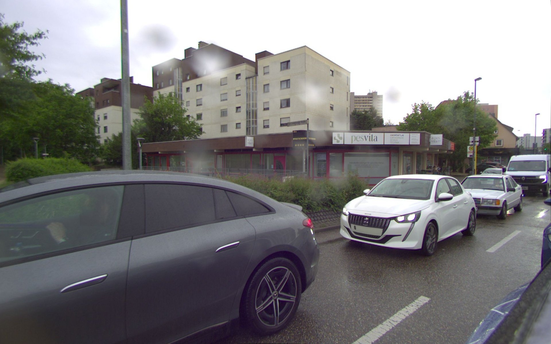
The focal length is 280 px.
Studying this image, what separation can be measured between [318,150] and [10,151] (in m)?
65.4

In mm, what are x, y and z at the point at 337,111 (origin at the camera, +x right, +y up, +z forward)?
(11073, 9233, 48164)

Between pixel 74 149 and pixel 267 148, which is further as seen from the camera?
pixel 74 149

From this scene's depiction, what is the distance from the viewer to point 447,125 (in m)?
40.7

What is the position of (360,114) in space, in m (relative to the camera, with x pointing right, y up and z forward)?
(20.84, 12.40, 67.22)

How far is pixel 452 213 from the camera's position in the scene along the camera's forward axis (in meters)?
5.83

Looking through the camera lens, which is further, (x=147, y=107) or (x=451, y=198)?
(x=147, y=107)

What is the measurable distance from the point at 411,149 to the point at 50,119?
40522 millimetres

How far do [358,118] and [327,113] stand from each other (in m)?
25.6

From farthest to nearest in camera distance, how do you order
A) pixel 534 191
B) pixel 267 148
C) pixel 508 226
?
pixel 267 148 > pixel 534 191 > pixel 508 226

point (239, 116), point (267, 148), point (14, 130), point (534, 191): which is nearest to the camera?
point (534, 191)

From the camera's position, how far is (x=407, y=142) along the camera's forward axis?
2072cm

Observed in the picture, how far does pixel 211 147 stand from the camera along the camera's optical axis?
2801 cm

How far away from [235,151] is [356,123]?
45.9m

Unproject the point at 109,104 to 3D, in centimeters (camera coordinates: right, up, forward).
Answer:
(-3393, 1291, 5954)

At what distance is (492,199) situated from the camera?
29.9 ft

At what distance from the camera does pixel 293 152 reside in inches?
937

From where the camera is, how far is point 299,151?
2306 centimetres

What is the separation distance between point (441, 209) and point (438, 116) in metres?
41.9

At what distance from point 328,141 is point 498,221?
12374 mm

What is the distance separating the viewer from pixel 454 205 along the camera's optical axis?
19.1ft

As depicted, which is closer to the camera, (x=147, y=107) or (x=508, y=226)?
(x=508, y=226)

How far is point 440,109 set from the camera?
139 ft
